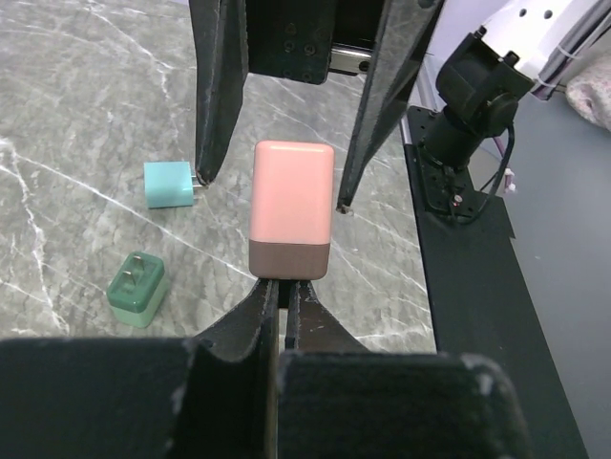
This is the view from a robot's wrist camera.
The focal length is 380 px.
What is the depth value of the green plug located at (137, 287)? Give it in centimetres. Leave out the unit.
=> 26
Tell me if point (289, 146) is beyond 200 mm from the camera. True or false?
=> false
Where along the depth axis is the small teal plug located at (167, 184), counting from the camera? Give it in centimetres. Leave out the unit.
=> 34
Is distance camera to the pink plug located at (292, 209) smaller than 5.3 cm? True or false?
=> false
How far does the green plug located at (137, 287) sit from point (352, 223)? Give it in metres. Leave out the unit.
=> 0.22
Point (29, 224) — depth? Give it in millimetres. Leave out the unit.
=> 316
